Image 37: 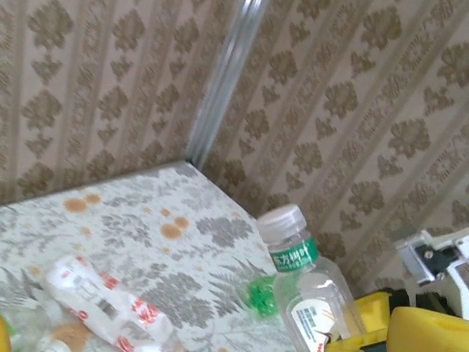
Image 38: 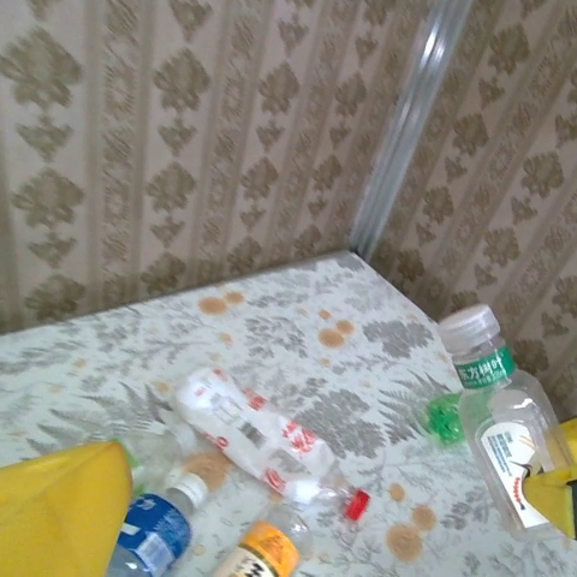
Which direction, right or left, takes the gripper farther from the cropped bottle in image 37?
left
